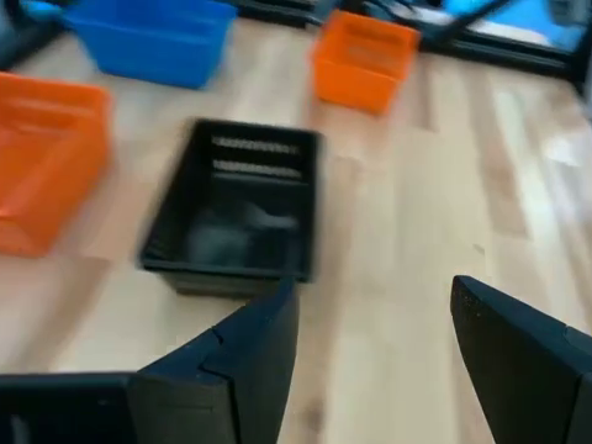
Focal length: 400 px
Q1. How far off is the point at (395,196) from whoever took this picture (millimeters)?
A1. The point at (395,196) is at a depth of 393 mm.

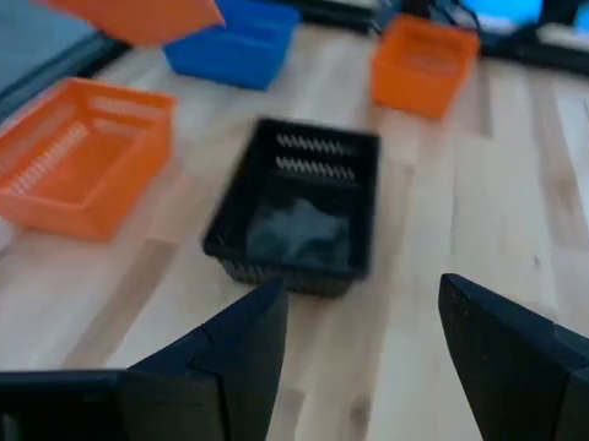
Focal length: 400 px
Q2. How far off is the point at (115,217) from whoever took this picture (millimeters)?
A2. The point at (115,217) is at a depth of 337 mm.

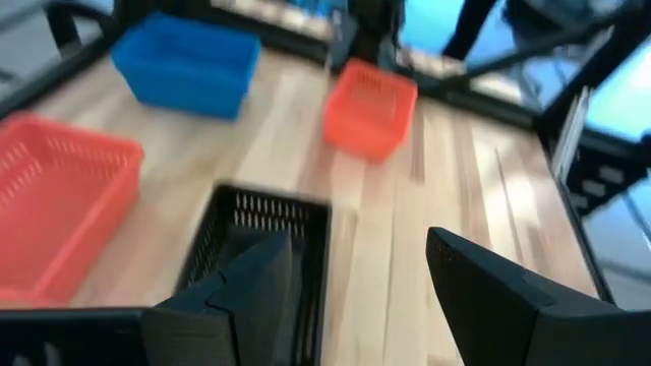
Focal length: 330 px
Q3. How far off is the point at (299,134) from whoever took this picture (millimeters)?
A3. The point at (299,134) is at a depth of 464 mm.

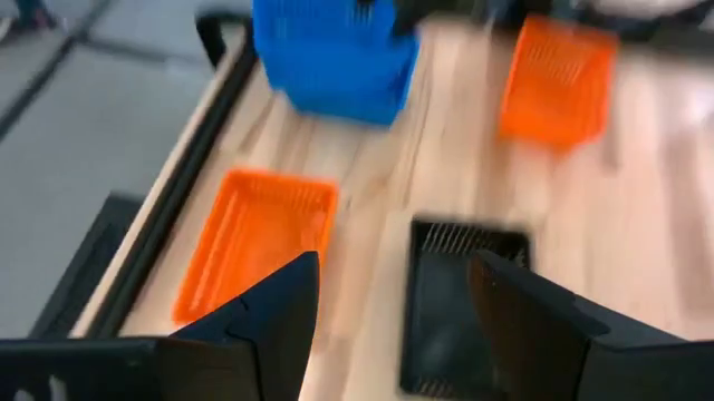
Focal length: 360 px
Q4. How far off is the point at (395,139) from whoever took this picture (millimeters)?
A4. The point at (395,139) is at a depth of 449 mm.

